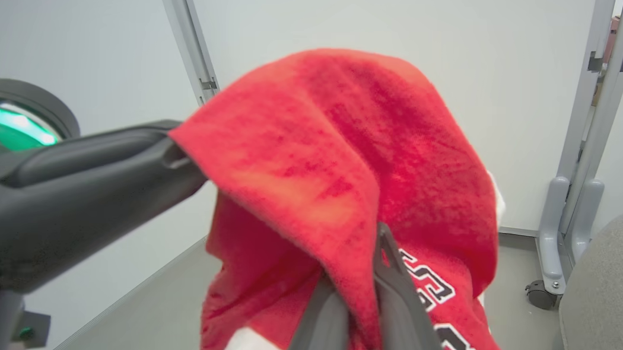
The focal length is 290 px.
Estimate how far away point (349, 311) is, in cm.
7.4
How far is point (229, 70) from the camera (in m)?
0.853
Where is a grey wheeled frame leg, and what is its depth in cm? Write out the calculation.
Pixel: (551, 285)
Endpoints: (541, 307), (568, 179)
Size in pixels = √((568 − 541)² + (307 − 179)²) = 131 px
Actual size ≈ 29.4 cm
Depth = focal length × actual size ÷ size in pixels = 290 × 29.4 ÷ 131 = 65.1 cm
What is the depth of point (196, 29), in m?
0.813
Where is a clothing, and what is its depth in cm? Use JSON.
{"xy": [327, 143], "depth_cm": 8.9}
